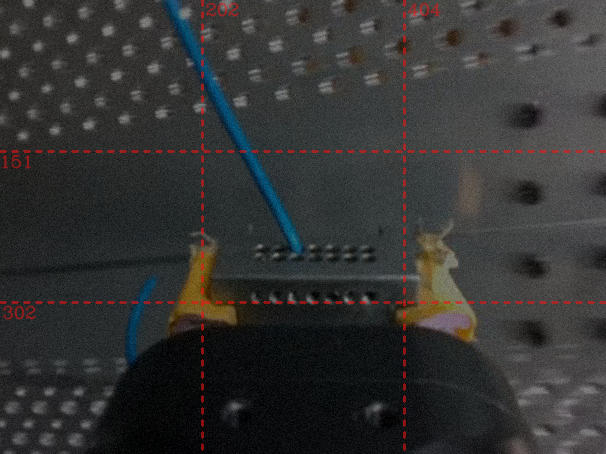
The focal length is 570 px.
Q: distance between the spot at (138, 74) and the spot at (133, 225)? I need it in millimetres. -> 76 mm
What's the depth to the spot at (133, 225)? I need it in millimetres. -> 299 mm
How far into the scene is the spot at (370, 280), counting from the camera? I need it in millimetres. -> 124 mm
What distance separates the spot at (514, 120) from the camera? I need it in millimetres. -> 239 mm
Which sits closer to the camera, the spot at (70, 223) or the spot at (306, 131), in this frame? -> the spot at (306, 131)
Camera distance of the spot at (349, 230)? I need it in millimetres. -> 267 mm
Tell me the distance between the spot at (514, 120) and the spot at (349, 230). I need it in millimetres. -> 86 mm
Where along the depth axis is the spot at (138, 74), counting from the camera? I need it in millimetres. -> 283 mm
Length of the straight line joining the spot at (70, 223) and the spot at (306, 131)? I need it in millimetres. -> 140 mm
